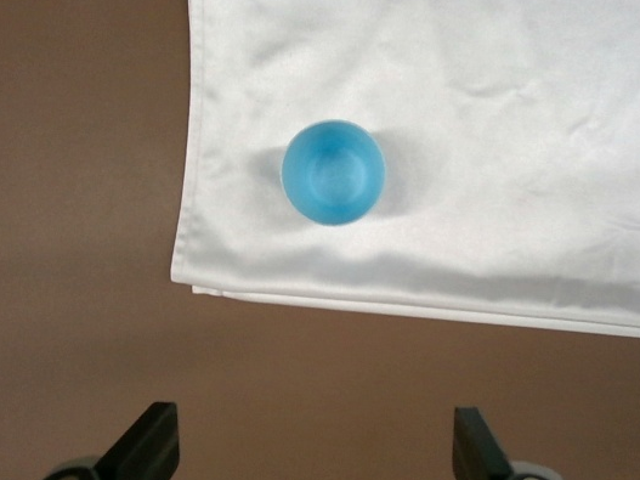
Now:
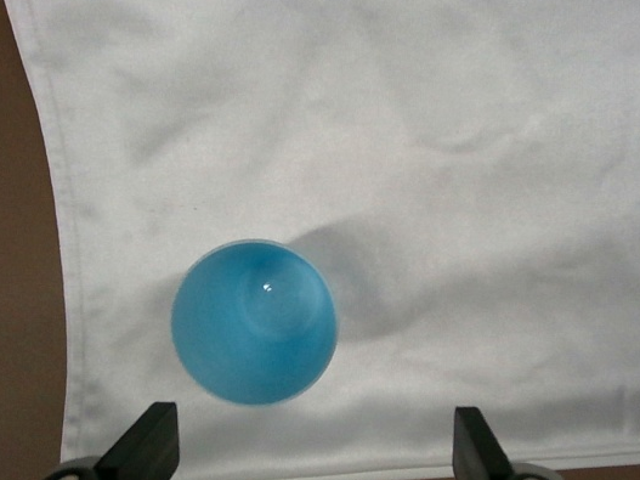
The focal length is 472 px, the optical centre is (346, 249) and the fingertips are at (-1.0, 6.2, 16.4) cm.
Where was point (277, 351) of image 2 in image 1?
[329, 212]
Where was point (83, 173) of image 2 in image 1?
[212, 66]
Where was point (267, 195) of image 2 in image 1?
[340, 103]
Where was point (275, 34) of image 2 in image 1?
out of view
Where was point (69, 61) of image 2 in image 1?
out of view
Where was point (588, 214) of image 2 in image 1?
[558, 155]
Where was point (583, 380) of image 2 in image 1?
[533, 267]
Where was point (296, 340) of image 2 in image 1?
[345, 206]
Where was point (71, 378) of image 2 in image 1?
[183, 209]
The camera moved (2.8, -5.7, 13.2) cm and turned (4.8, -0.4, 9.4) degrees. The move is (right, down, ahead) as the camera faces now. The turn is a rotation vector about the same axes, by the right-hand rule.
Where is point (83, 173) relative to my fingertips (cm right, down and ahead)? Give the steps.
Match in image 1: (212, 66)
Lens distortion: small
Without the rotation = (212, 66) rotated by (-4.8, 0.4, -9.4) degrees = (195, 133)
Shift in x = 195 − 83 = 112 px
Pixels from centre = 195 − 346 = -151 px
Depth = (focal length × move right − pixels from centre × move ahead) / shift = (472 × 2.8 − (-151) × 13.2) / 112 = (1321.6 − (-1993.2)) / 112 = 3314.8 / 112 = 29.6 cm
Right of the camera ≈ -16.7 cm
Down from the camera ≈ -4.8 cm
From the fingertips = (right, down, depth) − fingertips = (-16.7, -4.8, 29.6) − (-1.0, 6.2, 16.4) = (-15.7, -11.0, 13.2) cm
Between the fingers? no
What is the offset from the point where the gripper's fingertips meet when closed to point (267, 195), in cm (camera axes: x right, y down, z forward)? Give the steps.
Match in image 1: (340, 103)
Lens distortion: small
Without the rotation = (340, 103) rotated by (-4.8, 0.4, -9.4) degrees = (323, 148)
Shift in x = 323 − 267 = 56 px
Pixels from centre = 323 − 346 = -23 px
Depth = (focal length × move right − pixels from centre × move ahead) / shift = (472 × 2.8 − (-23) × 13.2) / 56 = (1321.6 − (-303.6)) / 56 = 1625.2 / 56 = 29.0 cm
Right of the camera = (x − centre x) × depth / focal length = (267 − 346) × 29.0 / 472 = -4.9 cm
Down from the camera = (y − centre y) × depth / focal length = (195 − 249) × 29.0 / 472 = -3.3 cm
From the fingertips = (right, down, depth) − fingertips = (-4.9, -3.3, 29.0) − (-1.0, 6.2, 16.4) = (-3.9, -9.5, 12.6) cm
Between the fingers? no
